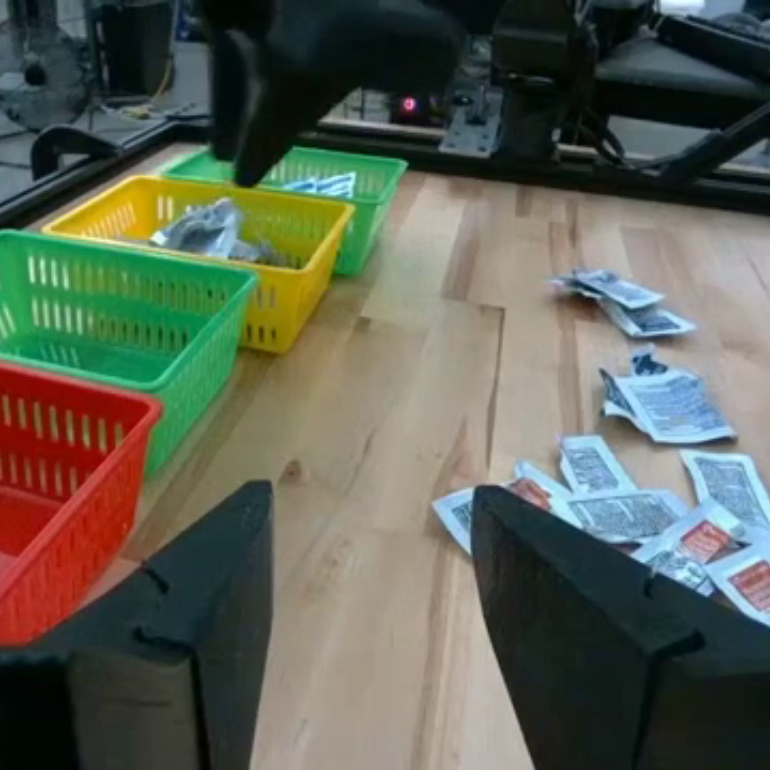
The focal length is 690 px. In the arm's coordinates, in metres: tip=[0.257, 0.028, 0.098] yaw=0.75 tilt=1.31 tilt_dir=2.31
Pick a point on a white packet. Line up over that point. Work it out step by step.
White packet: at (749, 576)
Where the gripper would land: below the picture
Gap right in the picture ≈ 0.168 m
Gap up in the picture ≈ 0.104 m
Picture right, in the arm's axes = (cos(yaw), sin(yaw)) = (cos(0.75), sin(0.75)) = (0.732, 0.682)
Picture up, in the arm's axes = (-sin(yaw), cos(yaw)) = (-0.682, 0.732)
Move = gap right × picture right + gap up × picture up = 0.168 × (0.732, 0.682) + 0.104 × (-0.682, 0.732) = (0.052, 0.191) m
Target = tip + move = (0.257, 0.028) + (0.052, 0.191) = (0.309, 0.219) m
Distance to move = √(0.052² + 0.191²) = 0.198 m
Lined up already (within 0.02 m)? 0.198 ≥ 0.02, so no
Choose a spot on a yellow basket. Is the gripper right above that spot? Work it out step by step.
Yellow basket: at (298, 223)
Where the gripper would land: below the picture
Gap right in the picture ≈ -0.019 m
Gap up in the picture ≈ 0.385 m
Picture right, in the arm's axes = (cos(yaw), sin(yaw)) = (cos(0.75), sin(0.75)) = (0.732, 0.682)
Picture up, in the arm's axes = (-sin(yaw), cos(yaw)) = (-0.682, 0.732)
Move = gap right × picture right + gap up × picture up = -0.019 × (0.732, 0.682) + 0.385 × (-0.682, 0.732) = (-0.276, 0.269) m
Target = tip + move = (0.257, 0.028) + (-0.276, 0.269) = (-0.019, 0.297) m
Distance to move = √((-0.276)² + 0.269²) = 0.385 m
Lined up (within 0.02 m)? 0.385 ≥ 0.02, so no
